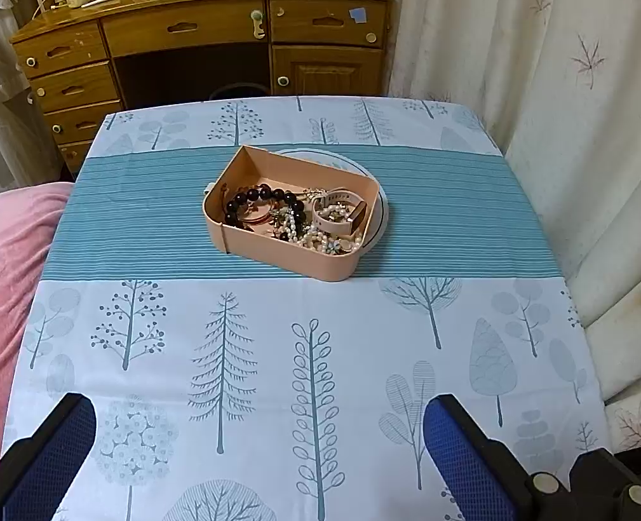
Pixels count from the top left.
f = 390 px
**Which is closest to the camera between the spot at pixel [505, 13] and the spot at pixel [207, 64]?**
spot at pixel [505, 13]

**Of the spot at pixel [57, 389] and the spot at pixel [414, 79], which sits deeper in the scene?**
spot at pixel [414, 79]

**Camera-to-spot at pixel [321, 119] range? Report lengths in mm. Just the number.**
598

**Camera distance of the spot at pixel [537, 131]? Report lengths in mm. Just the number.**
489

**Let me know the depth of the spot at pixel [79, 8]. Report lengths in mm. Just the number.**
892

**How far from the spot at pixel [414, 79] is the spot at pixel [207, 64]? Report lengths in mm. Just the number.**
898

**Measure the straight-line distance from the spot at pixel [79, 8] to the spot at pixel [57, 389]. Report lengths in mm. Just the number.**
1222

